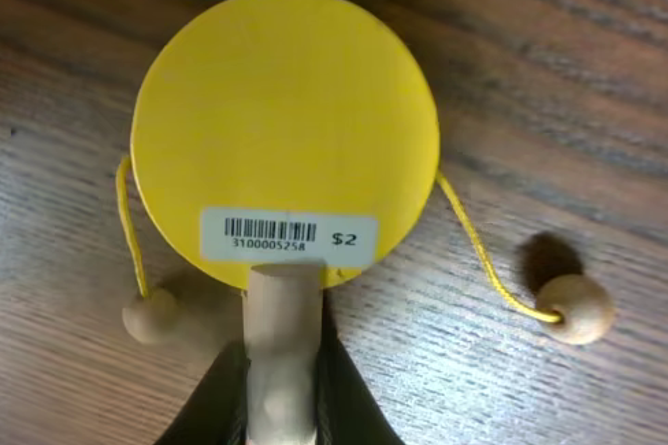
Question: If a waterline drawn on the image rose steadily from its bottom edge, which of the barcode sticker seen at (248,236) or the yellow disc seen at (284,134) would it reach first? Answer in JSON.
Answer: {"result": "the barcode sticker"}

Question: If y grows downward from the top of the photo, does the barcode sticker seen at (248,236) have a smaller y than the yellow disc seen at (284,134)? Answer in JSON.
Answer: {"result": "no"}

